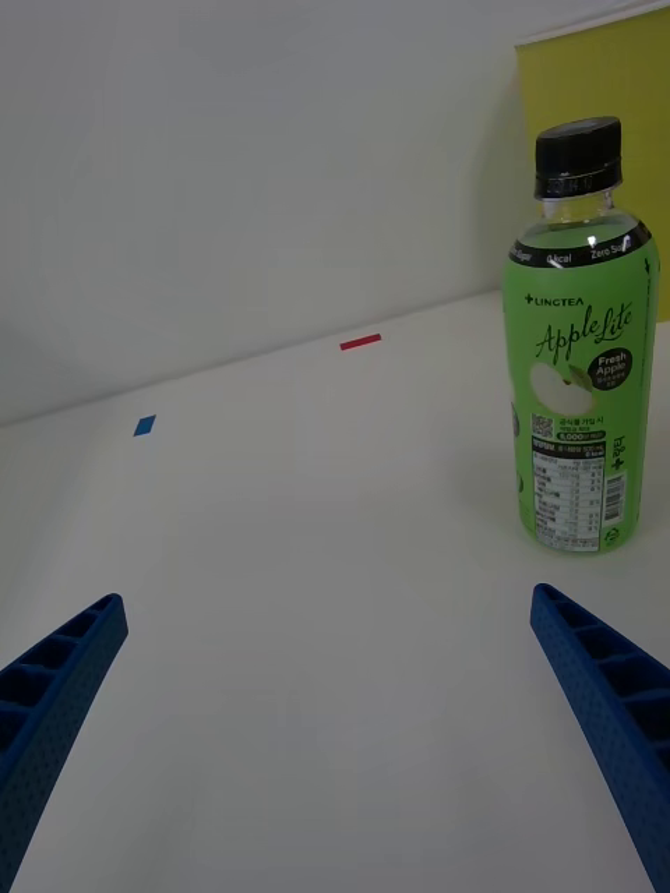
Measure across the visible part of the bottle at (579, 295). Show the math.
Actual size ≈ 20.5 cm
Edges: (569, 550), (587, 120)
Size in the image = sqrt((587 - 569)^2 + (550 - 120)^2) = 430 px
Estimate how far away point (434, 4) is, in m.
0.48
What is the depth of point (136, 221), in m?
0.57
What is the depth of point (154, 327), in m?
0.64
